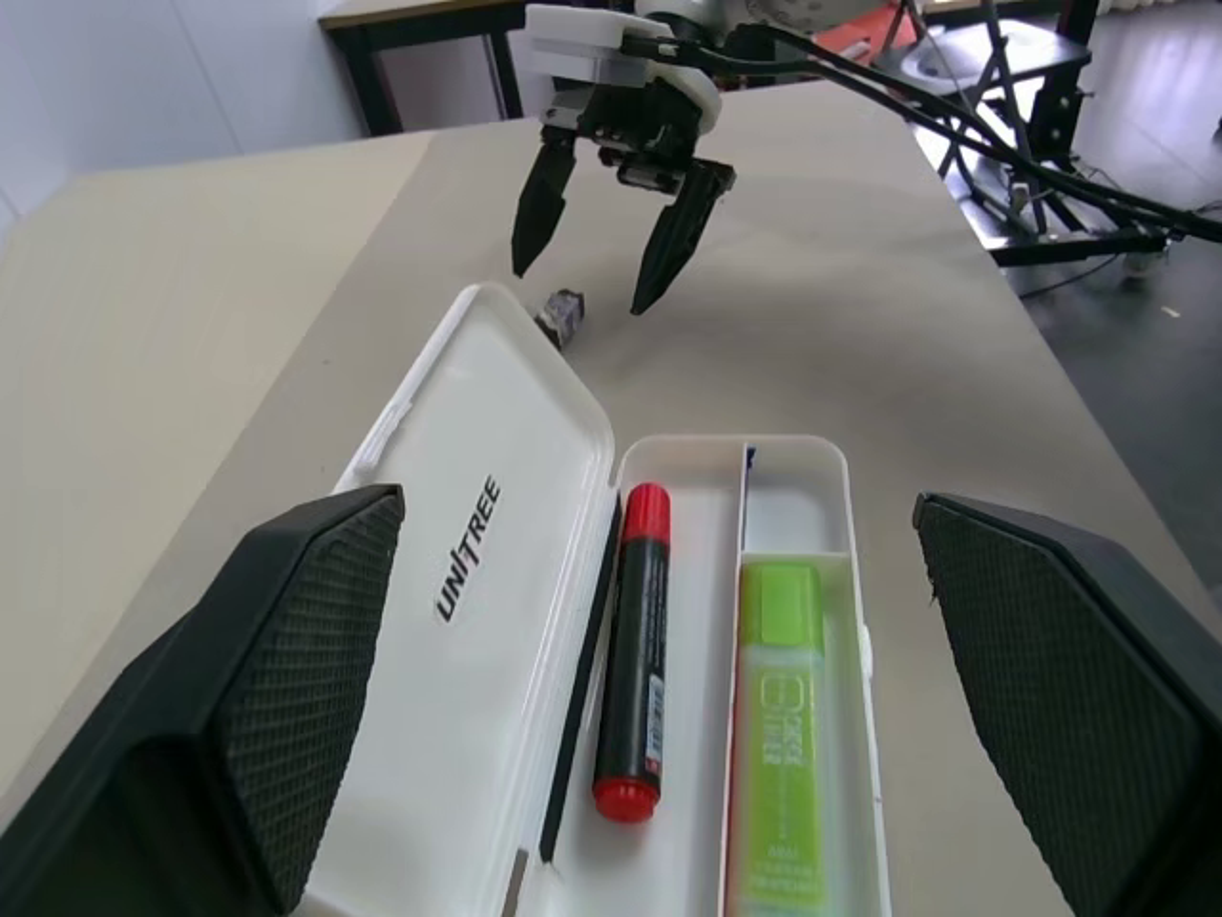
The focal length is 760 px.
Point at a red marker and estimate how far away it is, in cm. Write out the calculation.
Pixel: (632, 652)
Edge pixels: (610, 650), (665, 656)
Apparent size = sqrt((665 - 610)^2 + (656 - 650)^2) = 55 px
Physical size ≈ 1.7 cm
Distance = focal length * physical size / apparent size = 760 * 1.7 / 55 = 23.5 cm
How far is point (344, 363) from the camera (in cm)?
40.7
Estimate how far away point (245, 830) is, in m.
0.061
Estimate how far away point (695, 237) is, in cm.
37.2
